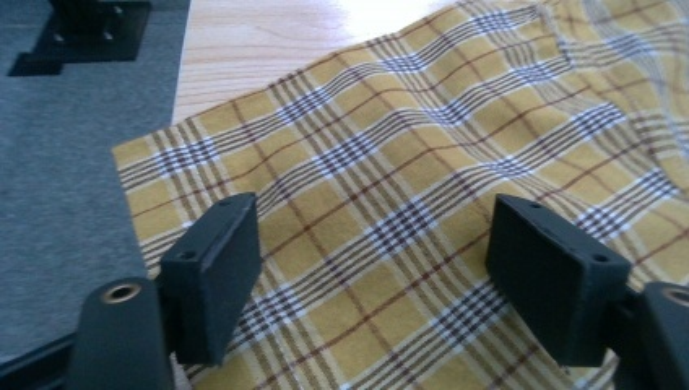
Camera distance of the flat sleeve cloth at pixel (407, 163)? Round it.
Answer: Roughly 0.13 m from the viewpoint.
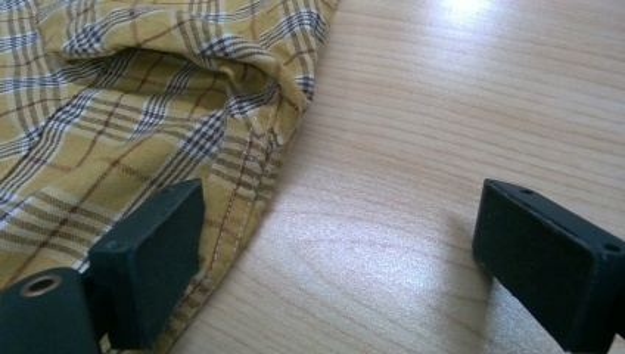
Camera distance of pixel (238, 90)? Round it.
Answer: Roughly 0.10 m from the viewpoint.
